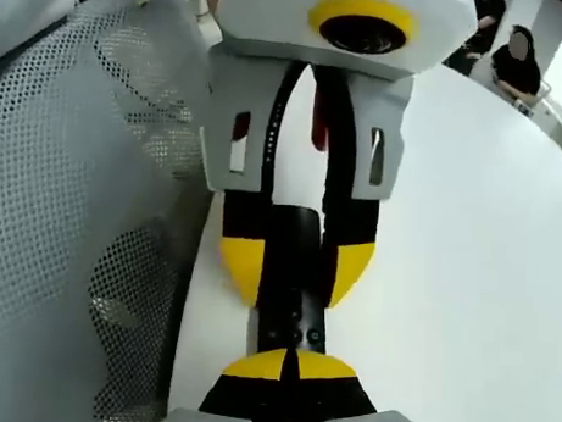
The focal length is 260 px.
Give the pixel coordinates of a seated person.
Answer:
(517, 54)

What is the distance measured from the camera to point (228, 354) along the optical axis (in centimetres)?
12.8

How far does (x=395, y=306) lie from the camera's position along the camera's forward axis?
0.155m

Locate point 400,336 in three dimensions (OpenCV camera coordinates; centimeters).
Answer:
(8.0, 8.3, 14.4)

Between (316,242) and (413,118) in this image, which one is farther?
(413,118)

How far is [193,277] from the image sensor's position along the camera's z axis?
0.151m

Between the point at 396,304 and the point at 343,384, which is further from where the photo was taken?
the point at 396,304

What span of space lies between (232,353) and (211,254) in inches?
2.55

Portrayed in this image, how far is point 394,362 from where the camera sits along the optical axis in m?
0.133

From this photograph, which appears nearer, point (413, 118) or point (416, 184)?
point (416, 184)

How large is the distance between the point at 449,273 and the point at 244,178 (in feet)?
0.585

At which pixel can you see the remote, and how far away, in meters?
[288, 311], 0.137 meters

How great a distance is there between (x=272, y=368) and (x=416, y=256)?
0.148 metres

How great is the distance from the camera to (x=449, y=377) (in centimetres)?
12.6

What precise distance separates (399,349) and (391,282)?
0.160ft

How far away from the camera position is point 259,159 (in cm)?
11.2

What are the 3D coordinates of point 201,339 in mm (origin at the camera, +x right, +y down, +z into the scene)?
(-47, 74, 131)

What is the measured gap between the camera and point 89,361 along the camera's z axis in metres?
0.095

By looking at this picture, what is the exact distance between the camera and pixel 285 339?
0.129 metres
